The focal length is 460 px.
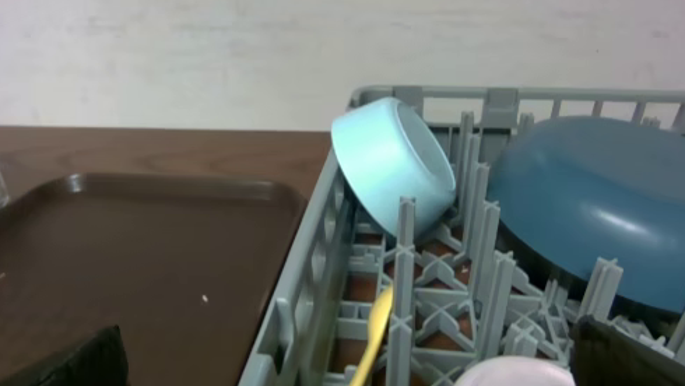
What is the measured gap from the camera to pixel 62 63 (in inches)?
24.73

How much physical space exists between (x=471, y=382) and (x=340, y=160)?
0.643 feet

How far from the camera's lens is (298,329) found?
0.710 ft

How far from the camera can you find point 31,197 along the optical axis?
0.472 meters

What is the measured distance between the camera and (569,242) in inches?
10.64

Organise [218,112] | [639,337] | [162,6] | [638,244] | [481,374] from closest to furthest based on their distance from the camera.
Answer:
[481,374], [638,244], [639,337], [162,6], [218,112]

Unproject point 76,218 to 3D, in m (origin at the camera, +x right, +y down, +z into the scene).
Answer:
(-0.265, 0.026, 0.447)

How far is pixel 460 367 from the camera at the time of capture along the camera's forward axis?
10.89 inches

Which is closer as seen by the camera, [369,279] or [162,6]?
[369,279]

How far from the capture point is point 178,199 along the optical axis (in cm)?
47.5

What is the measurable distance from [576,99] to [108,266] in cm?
46.3

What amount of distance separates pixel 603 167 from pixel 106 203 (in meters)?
0.454

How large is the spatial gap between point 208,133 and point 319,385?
461mm

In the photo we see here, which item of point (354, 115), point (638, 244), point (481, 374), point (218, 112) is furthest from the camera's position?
point (218, 112)

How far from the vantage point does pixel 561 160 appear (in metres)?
0.304

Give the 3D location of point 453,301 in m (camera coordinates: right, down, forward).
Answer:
(0.080, 0.078, 0.325)

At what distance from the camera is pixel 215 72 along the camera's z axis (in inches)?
23.93

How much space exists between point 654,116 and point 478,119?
173 millimetres

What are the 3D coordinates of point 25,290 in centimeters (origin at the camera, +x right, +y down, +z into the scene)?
(-25.4, 7.8, 35.8)

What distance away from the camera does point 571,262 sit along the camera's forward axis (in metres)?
0.269

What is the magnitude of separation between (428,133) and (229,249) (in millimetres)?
199

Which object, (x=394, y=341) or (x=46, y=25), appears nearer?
(x=394, y=341)

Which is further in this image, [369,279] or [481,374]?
[369,279]
